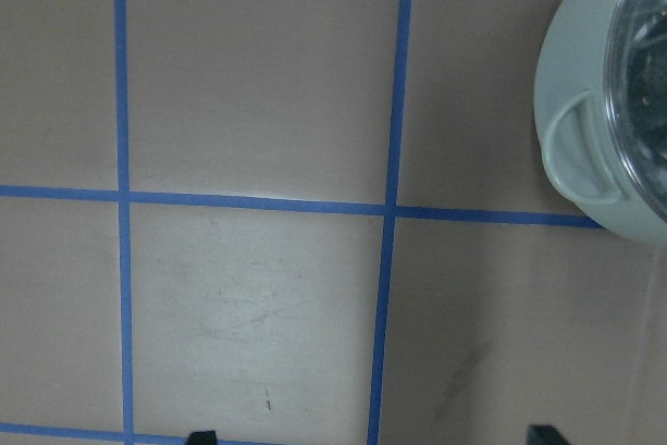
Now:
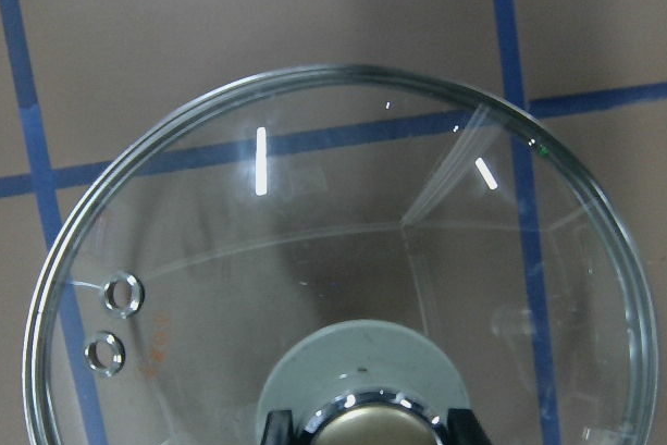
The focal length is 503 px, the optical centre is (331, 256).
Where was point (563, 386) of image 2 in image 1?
[406, 101]
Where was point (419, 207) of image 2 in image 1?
out of view
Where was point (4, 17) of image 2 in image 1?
out of view
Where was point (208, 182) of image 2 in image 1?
out of view
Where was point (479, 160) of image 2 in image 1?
out of view
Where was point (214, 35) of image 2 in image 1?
out of view
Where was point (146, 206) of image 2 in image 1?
out of view
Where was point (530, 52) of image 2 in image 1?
out of view
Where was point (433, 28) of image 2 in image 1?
out of view
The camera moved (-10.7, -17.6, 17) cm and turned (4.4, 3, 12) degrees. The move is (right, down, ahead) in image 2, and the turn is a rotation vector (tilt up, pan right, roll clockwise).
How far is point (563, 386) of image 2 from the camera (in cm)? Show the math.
Match in image 1: (406, 101)
Lens distortion: small
Corrected for the turn = (406, 101) rotated by (-4.4, -3, -12) degrees = (349, 134)
Shift in y = 134 - 386 = -252 px
Pixels from centre = 134 - 256 = -122 px
Depth = (focal length * move down - pixels from centre * move ahead) / shift = (503 * (-17.6) - (-122) * 17) / (-252) = (-8852.8 - (-2074)) / (-252) = -6778.8 / (-252) = 26.9 cm
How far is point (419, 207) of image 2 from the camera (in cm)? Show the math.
Match in image 1: out of view, so can't triangulate
Estimated depth ~ 25.5 cm
